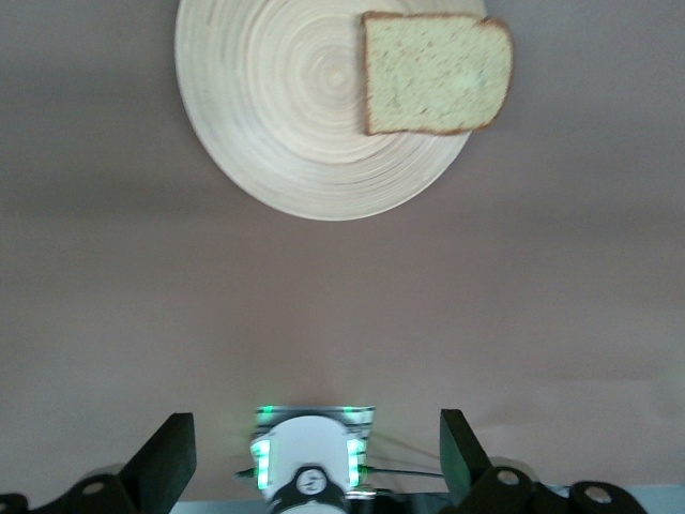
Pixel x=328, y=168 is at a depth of 46.7 cm.
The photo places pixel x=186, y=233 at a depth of 50.6 cm.
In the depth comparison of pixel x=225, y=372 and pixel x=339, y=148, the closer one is pixel x=339, y=148.
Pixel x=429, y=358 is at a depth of 65.2 cm.
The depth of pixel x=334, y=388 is 66.4 cm.
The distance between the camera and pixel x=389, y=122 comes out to 43.2 cm.
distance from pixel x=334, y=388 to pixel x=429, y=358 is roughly 15.9 cm
